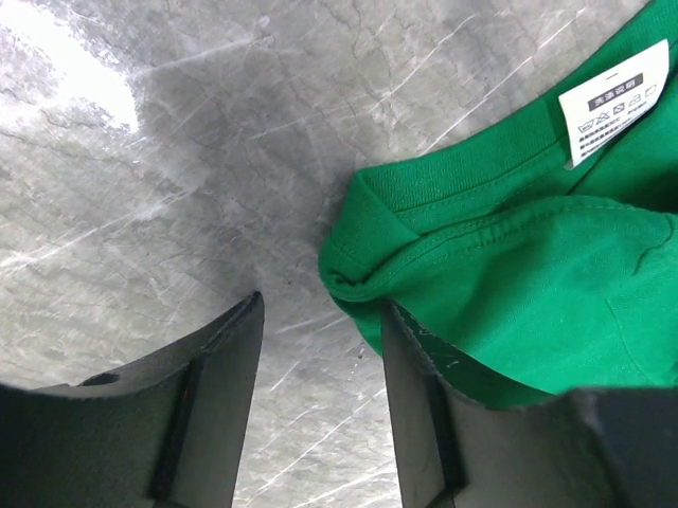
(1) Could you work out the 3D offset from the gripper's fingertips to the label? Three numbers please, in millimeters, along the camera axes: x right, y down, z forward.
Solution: (86, -63, -24)
